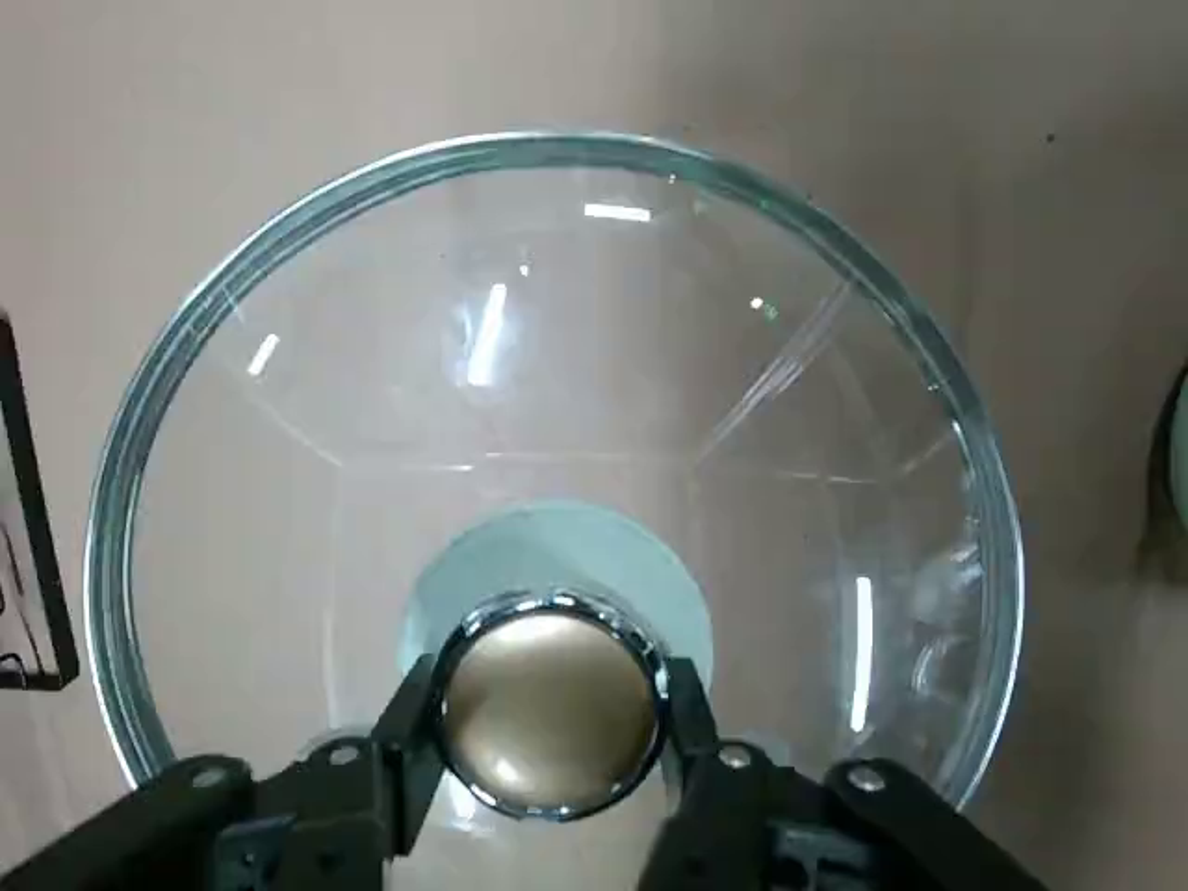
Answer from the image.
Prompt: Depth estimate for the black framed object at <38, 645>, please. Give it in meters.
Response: 0.443

